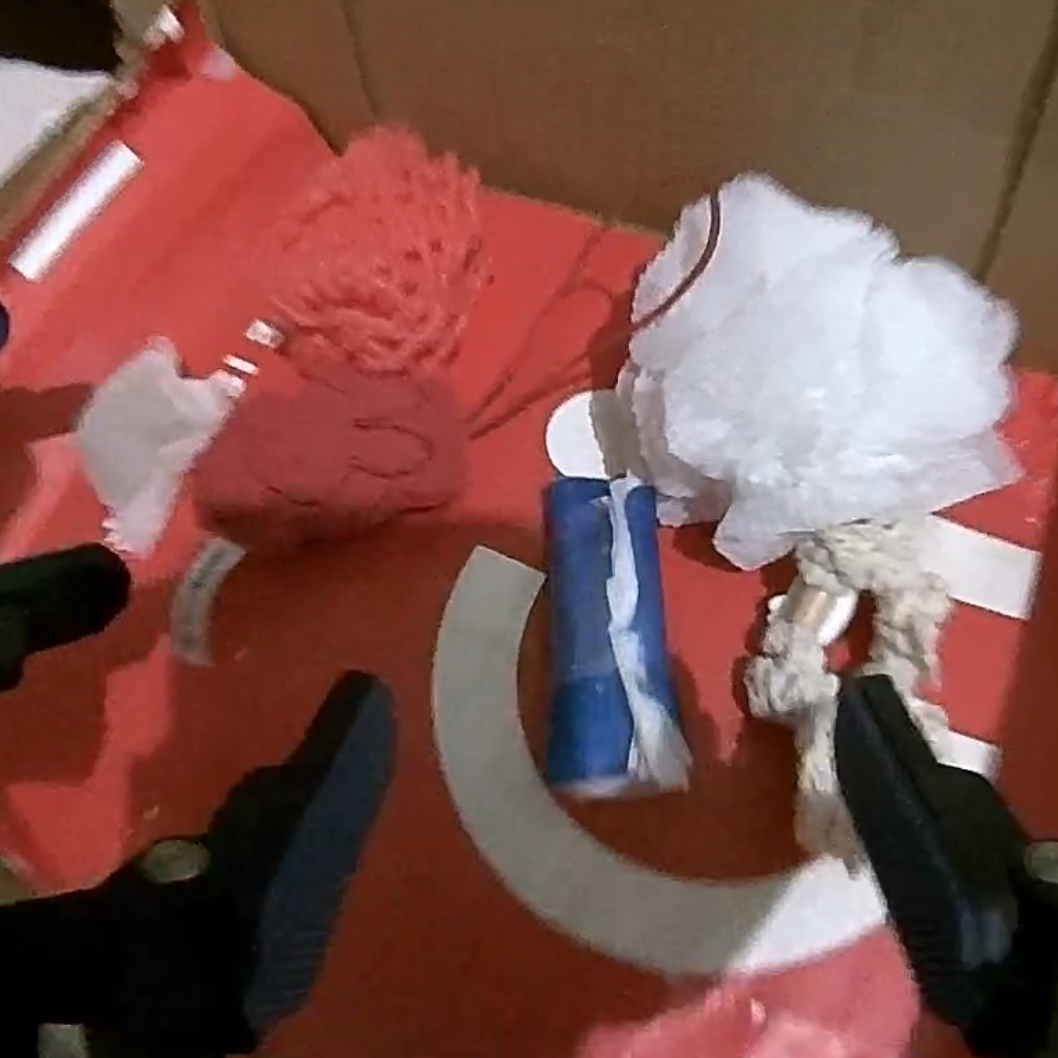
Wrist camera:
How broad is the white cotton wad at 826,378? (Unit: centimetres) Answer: 7.9 cm
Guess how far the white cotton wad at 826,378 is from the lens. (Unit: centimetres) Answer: It's about 16.9 cm away.
